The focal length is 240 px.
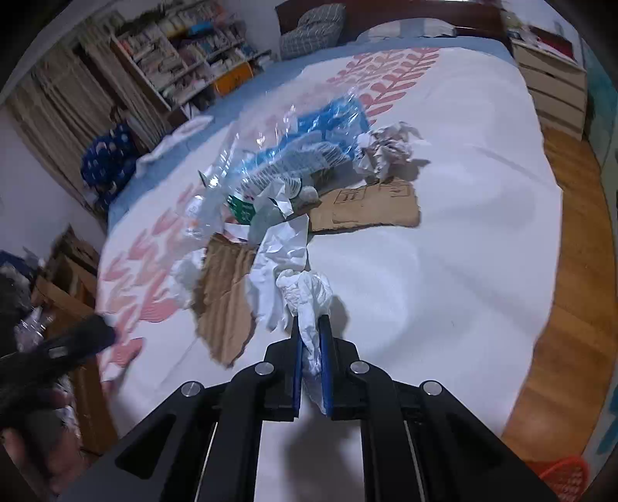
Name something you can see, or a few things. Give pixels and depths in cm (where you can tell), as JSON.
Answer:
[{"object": "red basket", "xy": [564, 475]}, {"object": "bookshelf", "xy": [185, 50]}, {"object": "crumpled grey-white paper ball", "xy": [386, 151], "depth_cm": 17.7}, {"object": "larger white paper", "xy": [280, 251], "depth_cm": 15.5}, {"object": "white tissue", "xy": [307, 297], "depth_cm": 11.5}]

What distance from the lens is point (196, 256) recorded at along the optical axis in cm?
16.3

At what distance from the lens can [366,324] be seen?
128 mm

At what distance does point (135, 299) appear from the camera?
0.243 m

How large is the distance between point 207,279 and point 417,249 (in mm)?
142

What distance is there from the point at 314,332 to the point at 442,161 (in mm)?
188

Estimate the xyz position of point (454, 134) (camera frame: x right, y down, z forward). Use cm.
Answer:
(15.9, -14.3, 19.6)

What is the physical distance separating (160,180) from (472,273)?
83.0 centimetres

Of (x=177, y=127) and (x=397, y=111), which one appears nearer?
(x=397, y=111)

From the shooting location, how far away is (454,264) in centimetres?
12.7

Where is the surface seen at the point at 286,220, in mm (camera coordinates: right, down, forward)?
(-17, -33, 176)

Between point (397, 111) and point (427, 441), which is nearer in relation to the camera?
point (427, 441)

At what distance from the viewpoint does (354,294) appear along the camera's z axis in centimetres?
14.0

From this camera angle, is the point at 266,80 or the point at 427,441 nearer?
the point at 427,441

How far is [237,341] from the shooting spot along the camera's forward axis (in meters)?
0.144

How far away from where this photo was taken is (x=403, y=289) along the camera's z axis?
0.130 metres

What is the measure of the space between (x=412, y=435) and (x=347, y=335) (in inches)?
2.93

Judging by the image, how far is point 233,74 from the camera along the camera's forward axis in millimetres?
1598
